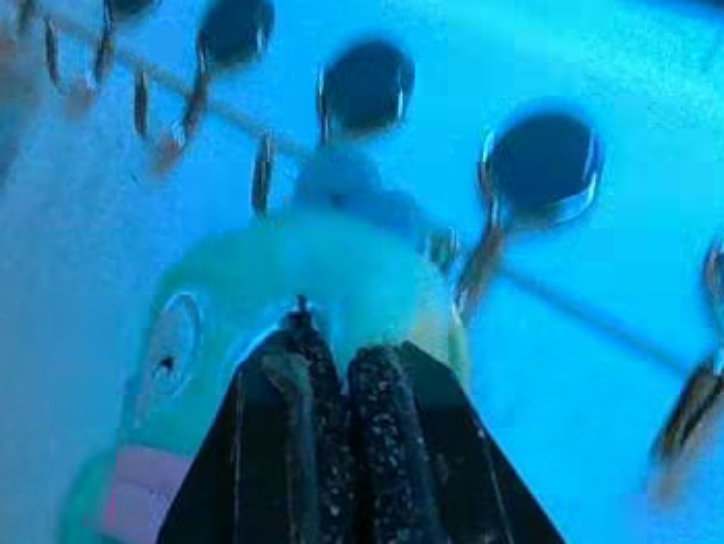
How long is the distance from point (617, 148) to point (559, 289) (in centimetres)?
2.6

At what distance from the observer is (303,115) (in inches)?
7.12

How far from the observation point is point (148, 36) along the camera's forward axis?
214 mm

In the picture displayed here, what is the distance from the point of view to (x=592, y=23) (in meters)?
0.156

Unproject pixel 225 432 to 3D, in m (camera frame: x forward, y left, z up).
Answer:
(0.080, 0.013, -0.015)

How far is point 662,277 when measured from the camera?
0.137m

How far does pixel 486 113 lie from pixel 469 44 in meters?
0.016

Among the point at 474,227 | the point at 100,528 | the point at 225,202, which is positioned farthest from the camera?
the point at 225,202

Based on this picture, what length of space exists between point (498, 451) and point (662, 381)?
60 millimetres

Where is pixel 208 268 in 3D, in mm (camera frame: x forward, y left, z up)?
(128, 24, 1)

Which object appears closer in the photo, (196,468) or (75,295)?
(196,468)

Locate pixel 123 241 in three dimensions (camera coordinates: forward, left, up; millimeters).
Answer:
(198, 58, 7)

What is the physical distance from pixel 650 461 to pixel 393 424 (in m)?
0.063

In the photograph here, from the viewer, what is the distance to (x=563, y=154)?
0.151 meters

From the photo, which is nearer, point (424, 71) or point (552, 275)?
point (552, 275)

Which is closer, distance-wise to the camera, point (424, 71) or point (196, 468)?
point (196, 468)

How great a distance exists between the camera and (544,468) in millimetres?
137

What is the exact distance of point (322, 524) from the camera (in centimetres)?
7.3

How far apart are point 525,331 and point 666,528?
1.42 inches

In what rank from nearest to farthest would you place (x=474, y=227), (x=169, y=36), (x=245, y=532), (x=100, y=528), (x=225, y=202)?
1. (x=245, y=532)
2. (x=100, y=528)
3. (x=474, y=227)
4. (x=225, y=202)
5. (x=169, y=36)

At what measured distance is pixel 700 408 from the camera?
0.422 ft

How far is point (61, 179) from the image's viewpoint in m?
0.217
